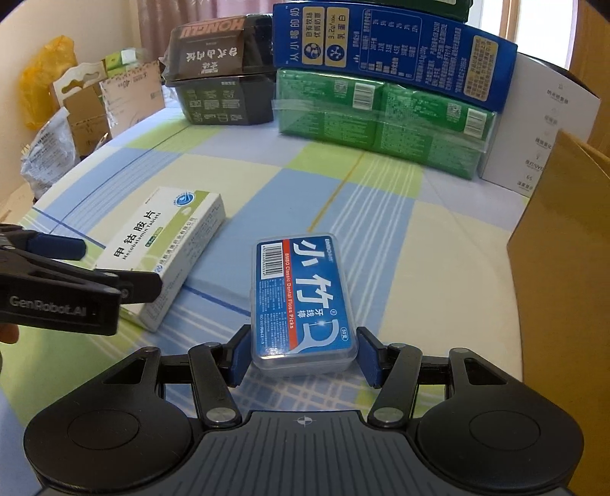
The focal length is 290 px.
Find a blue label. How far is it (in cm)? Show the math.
Location: (301, 312)
Edges: (255, 301), (342, 291)
Apparent size = √((342 − 255)² + (301 − 291)²) = 88 px
True size ≈ 4.3 cm
Distance from the camera = focal length × true size ÷ apparent size = 290 × 4.3 ÷ 88 = 14.2 cm
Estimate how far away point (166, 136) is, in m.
0.380
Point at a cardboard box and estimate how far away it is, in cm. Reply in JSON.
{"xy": [429, 52], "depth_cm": 21.8}
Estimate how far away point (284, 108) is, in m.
0.324
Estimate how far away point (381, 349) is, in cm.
10.0
